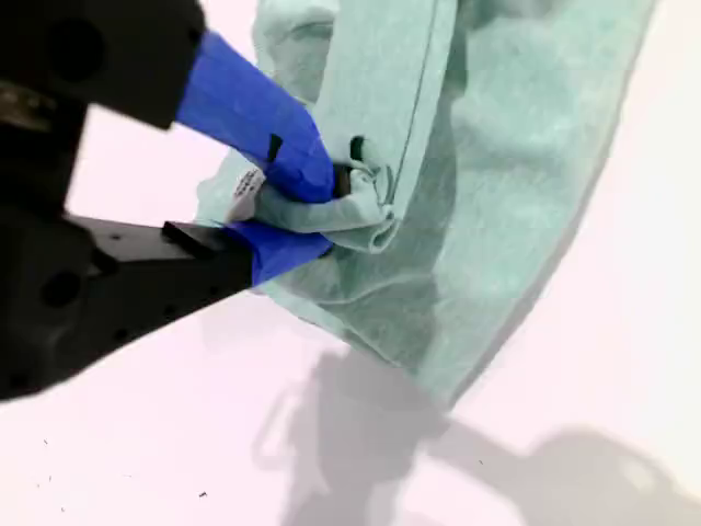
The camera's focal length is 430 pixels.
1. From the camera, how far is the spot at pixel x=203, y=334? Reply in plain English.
Its depth is about 22.6 cm.
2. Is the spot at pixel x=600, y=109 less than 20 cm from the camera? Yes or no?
yes
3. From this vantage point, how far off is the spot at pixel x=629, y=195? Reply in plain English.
11.4 cm.
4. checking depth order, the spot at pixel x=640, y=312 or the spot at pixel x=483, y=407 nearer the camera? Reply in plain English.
Looks like the spot at pixel x=640, y=312.
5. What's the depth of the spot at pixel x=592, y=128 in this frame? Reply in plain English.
Estimated at 11.5 cm.
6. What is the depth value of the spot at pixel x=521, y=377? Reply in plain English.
13.0 cm or so.
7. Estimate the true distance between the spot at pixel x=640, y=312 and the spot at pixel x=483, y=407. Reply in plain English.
Straight line: 5.3 cm.
